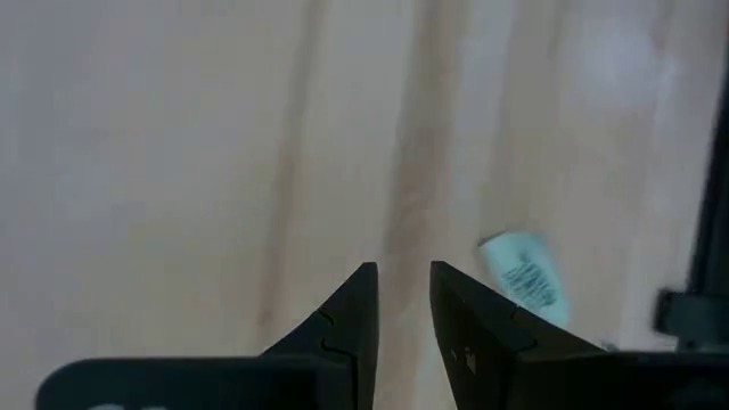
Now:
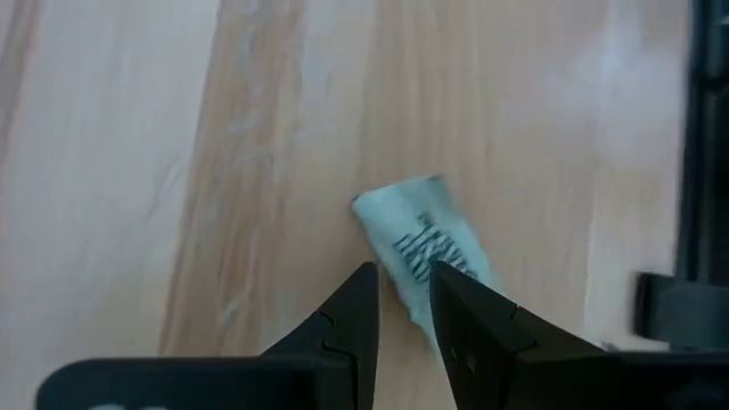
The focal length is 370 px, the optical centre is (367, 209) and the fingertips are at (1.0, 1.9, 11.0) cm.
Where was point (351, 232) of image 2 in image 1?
[476, 267]
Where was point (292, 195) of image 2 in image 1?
[435, 243]
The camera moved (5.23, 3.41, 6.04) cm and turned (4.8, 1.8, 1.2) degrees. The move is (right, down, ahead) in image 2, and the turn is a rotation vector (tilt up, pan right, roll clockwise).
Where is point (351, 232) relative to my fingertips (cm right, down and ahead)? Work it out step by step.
Same point in image 1: (476, 267)
Lens distortion: small
Without the rotation = (476, 267) rotated by (-4.8, -1.8, -1.2) degrees = (467, 296)
Parallax in x = 467 - 351 = 116 px
Pixels from centre = 467 - 367 = 100 px
Depth = (focal length × move right - pixels from centre × move ahead) / parallax = (370 × 5.23 - 100 × 6.04) / 116 = (1935.1 - 604) / 116 = 1331.1 / 116 = 11.5 cm
Right of the camera = (x - centre x) × depth / focal length = (351 - 367) × 11.5 / 370 = -0.5 cm
Down from the camera = (y - centre y) × depth / focal length = (232 - 209) × 11.5 / 370 = 0.7 cm
Offset = (right, down, depth) - fingertips = (-0.5, 0.7, 11.5) - (1.0, 1.9, 11.0) = (-1.5, -1.2, 0.5) cm
Between the fingers? maybe
